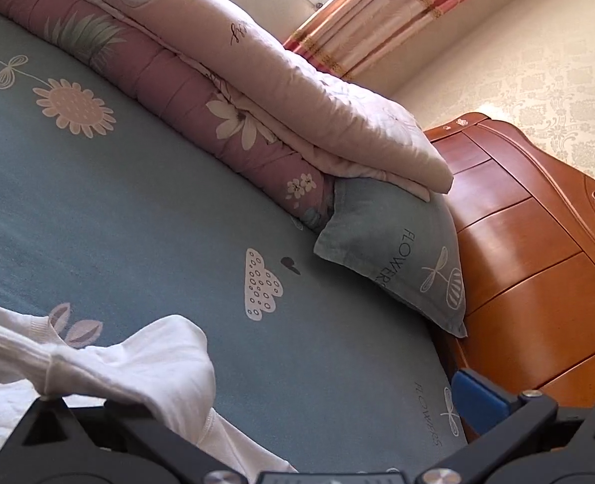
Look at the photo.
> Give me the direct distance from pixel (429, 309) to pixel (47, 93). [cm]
84.0 centimeters or so.
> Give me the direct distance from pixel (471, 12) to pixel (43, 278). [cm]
256.6 centimeters or so.
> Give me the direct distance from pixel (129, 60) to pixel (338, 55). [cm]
169.2 centimeters or so.
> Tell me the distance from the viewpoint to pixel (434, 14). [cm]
It's 181.6 centimeters away.
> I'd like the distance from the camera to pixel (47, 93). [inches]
The depth is 17.1 inches.
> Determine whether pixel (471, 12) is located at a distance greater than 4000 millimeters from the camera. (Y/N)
N
